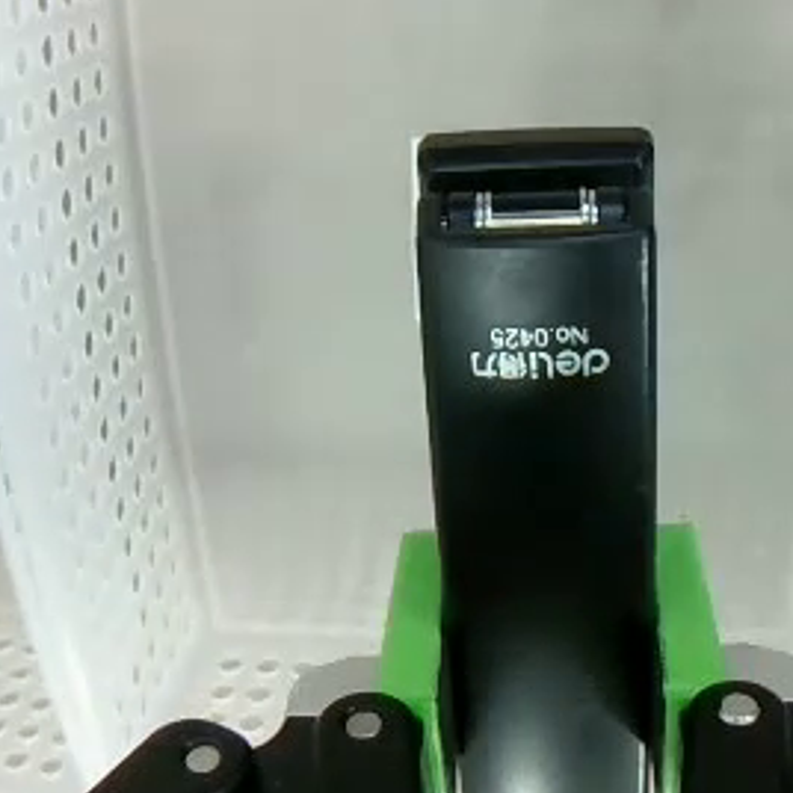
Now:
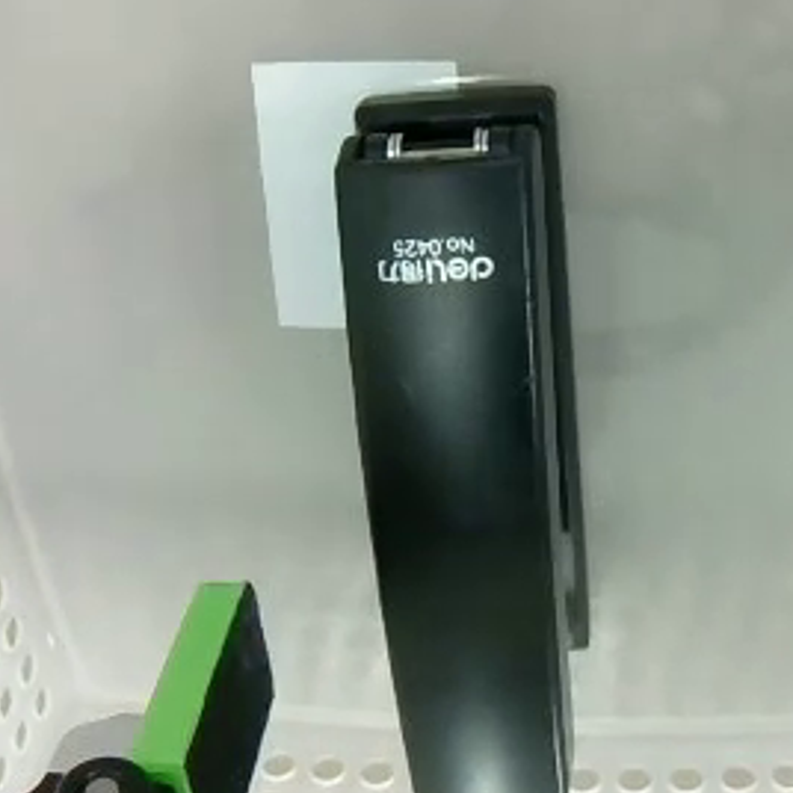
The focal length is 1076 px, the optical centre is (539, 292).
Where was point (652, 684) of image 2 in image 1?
hidden
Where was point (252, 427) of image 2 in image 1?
[386, 393]
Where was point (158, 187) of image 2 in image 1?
[334, 218]
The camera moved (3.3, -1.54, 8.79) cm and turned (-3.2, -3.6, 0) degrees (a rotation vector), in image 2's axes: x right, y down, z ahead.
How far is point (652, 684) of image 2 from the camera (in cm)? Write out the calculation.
Match in image 1: hidden, so can't triangulate
Estimated depth ≈ 23.0 cm
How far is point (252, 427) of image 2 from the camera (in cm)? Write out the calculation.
Match in image 1: (386, 393)
Lens distortion: small
Without the rotation = (386, 393) rotated by (3.2, 3.6, 0) degrees = (455, 332)
Disparity in x = 455 - 252 = 203 px
Pixels from centre = 455 - 539 = -84 px
Depth = (focal length × move right - pixels from centre × move ahead) / disparity = (1076 × 3.3 - (-84) × 8.79) / 203 = (3550.8 - (-738.36)) / 203 = 4289.16 / 203 = 21.1 cm
